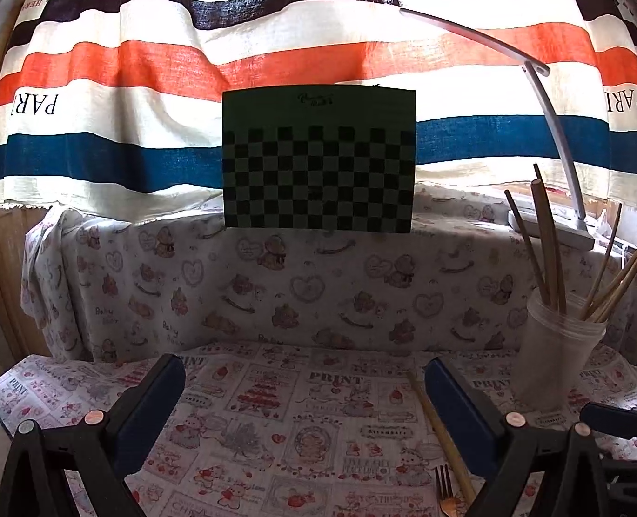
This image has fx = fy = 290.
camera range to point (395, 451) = 17.8 cm
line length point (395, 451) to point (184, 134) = 38.1 cm
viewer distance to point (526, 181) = 33.9 cm
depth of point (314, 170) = 24.0 cm
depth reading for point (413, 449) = 17.7 cm
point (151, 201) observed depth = 31.2 cm
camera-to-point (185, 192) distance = 32.7 cm
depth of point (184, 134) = 28.6 cm
